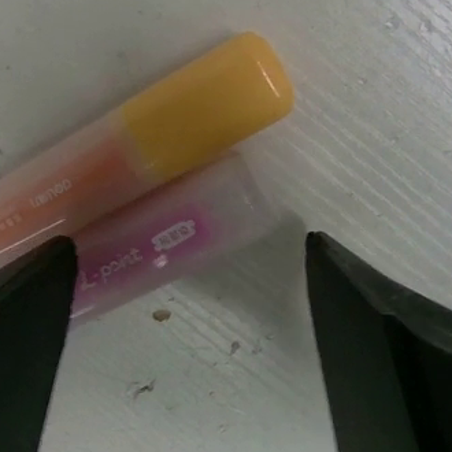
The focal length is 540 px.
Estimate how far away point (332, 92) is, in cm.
14.4
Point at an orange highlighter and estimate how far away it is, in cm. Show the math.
Pixel: (232, 92)
Edges: (85, 127), (130, 200)
Apparent span = √((130 - 85)² + (200 - 127)²) = 86 px
Physical span ≈ 2.3 cm
Depth = focal length × physical span / apparent span = 540 × 2.3 / 86 = 14.4 cm
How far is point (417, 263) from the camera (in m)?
0.15
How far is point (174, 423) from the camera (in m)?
0.17
